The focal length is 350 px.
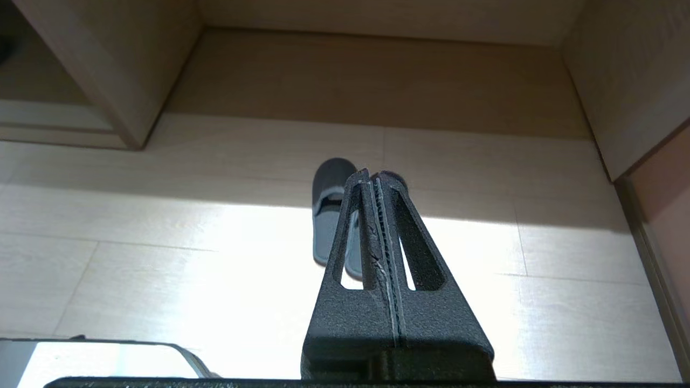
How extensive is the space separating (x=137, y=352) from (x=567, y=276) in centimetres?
77.4

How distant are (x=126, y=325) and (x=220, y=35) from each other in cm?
89.2

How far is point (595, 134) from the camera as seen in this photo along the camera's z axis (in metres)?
0.89

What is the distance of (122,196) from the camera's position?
2.675 ft

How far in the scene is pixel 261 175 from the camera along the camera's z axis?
84.7 cm

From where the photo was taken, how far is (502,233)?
30.20 inches

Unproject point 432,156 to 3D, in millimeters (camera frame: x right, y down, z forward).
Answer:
(216, -97, 874)

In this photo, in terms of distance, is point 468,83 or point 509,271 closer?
point 509,271

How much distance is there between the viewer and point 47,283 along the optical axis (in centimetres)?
70.7

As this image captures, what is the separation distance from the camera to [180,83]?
1008mm

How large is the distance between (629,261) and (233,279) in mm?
839

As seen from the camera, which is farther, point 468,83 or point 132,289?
point 468,83

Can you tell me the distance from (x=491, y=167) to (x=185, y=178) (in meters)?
0.75

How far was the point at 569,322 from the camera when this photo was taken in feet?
2.19

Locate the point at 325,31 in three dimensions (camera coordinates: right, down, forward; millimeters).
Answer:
(-68, -529, 1122)

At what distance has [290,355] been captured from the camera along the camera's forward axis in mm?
640

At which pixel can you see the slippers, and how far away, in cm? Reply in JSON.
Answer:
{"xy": [329, 210], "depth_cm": 77.2}
